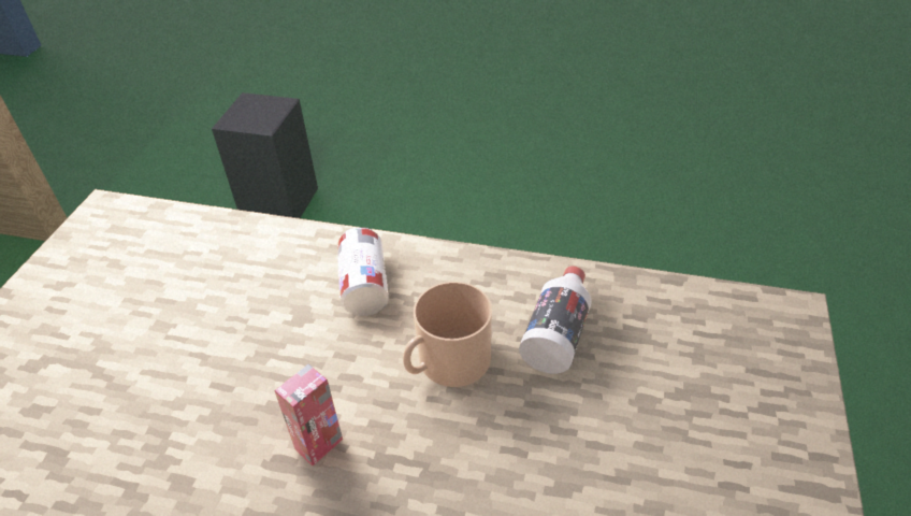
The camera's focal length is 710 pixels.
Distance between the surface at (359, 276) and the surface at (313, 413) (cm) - 23.4 centimetres
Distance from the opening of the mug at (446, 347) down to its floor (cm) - 9.2 centimetres
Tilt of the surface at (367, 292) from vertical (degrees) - 1 deg
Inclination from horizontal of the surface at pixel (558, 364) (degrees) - 90 deg
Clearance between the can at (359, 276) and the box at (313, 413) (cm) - 16.9 centimetres
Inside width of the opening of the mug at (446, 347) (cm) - 9.3 centimetres
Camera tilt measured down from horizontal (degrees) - 44 deg
